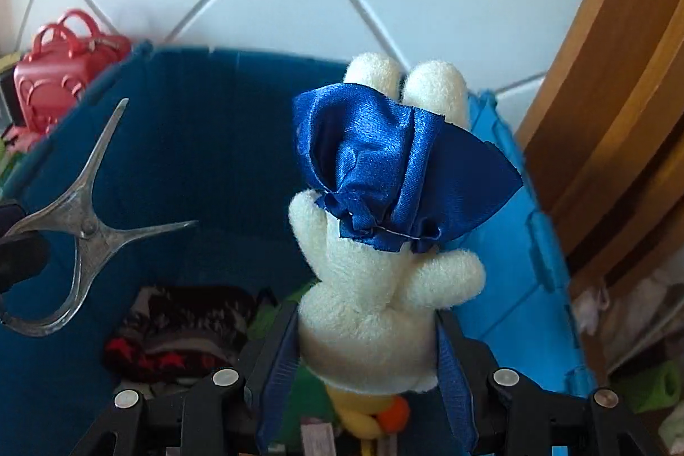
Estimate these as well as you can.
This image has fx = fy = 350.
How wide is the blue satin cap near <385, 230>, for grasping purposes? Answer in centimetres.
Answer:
3.8 centimetres
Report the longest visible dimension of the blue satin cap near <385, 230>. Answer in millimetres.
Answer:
60 millimetres
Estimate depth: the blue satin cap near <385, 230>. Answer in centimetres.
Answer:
9.1 centimetres
